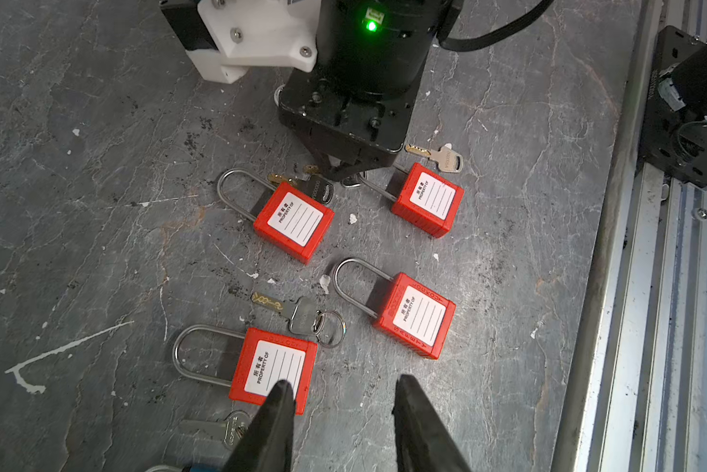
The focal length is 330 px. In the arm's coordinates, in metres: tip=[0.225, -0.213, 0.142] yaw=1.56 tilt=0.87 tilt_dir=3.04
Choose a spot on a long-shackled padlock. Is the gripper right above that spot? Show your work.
Long-shackled padlock: pixel (276, 357)
Spot straight below the gripper: (319, 380)
Gap right in the image ~ -0.027 m
Gap up in the image ~ 0.013 m
Image right, in the arm's axes = (cos(yaw), sin(yaw)) = (cos(1.56), sin(1.56)) = (0.011, 1.000)
Image up, in the arm's axes = (-sin(yaw), cos(yaw)) = (-1.000, 0.011)
Move = gap right * image right + gap up * image up = -0.027 * (0.011, 1.000) + 0.013 * (-1.000, 0.011) = (-0.013, -0.027) m
Target = tip + move = (0.225, -0.213) + (-0.013, -0.027) = (0.212, -0.240) m
Length of the move = sqrt((-0.013)**2 + (-0.027)**2) = 0.030 m
Lined up (within 0.02 m)? 0.030 >= 0.02, so no
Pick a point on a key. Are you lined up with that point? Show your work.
Key: pixel (228, 431)
Spot straight below the gripper: (319, 380)
Gap right in the image ~ -0.055 m
Gap up in the image ~ -0.027 m
Image right, in the arm's axes = (cos(yaw), sin(yaw)) = (cos(1.56), sin(1.56)) = (0.011, 1.000)
Image up, in the arm's axes = (-sin(yaw), cos(yaw)) = (-1.000, 0.011)
Move = gap right * image right + gap up * image up = -0.055 * (0.011, 1.000) + (-0.027) * (-1.000, 0.011) = (0.026, -0.055) m
Target = tip + move = (0.225, -0.213) + (0.026, -0.055) = (0.251, -0.268) m
Length of the move = sqrt(0.026**2 + (-0.055)**2) = 0.061 m
Lined up (within 0.02 m)? 0.061 >= 0.02, so no
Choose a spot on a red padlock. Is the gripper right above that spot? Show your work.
Red padlock: pixel (415, 317)
Spot straight below the gripper: (319, 380)
Gap right in the image ~ 0.063 m
Gap up in the image ~ 0.037 m
Image right, in the arm's axes = (cos(yaw), sin(yaw)) = (cos(1.56), sin(1.56)) = (0.011, 1.000)
Image up, in the arm's axes = (-sin(yaw), cos(yaw)) = (-1.000, 0.011)
Move = gap right * image right + gap up * image up = 0.063 * (0.011, 1.000) + 0.037 * (-1.000, 0.011) = (-0.036, 0.063) m
Target = tip + move = (0.225, -0.213) + (-0.036, 0.063) = (0.189, -0.150) m
Length of the move = sqrt((-0.036)**2 + 0.063**2) = 0.073 m
Lined up (within 0.02 m)? 0.073 >= 0.02, so no
